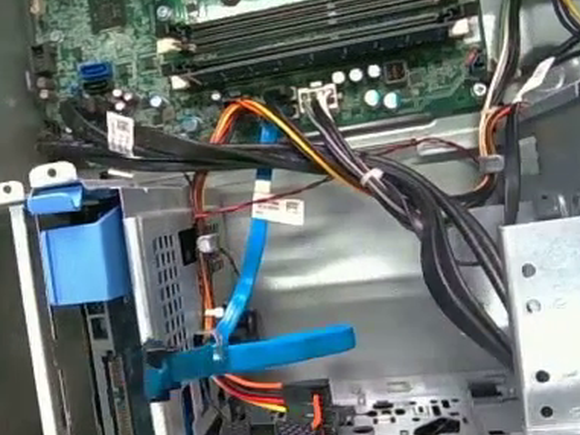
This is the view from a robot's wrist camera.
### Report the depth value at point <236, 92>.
From where the picture was taken, point <236, 92> is about 31.8 cm away.

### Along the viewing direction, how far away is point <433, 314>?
The distance between the lens and point <433, 314> is 33.5 cm.

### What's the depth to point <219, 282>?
The camera is separated from point <219, 282> by 28.7 cm.

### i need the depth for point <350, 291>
The distance from the camera to point <350, 291> comes out to 34.2 cm.

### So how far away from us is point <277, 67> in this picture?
In this image, the depth of point <277, 67> is roughly 31.1 cm.

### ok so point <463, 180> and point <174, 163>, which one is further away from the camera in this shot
Between point <463, 180> and point <174, 163>, the one lying at greater depth is point <463, 180>.

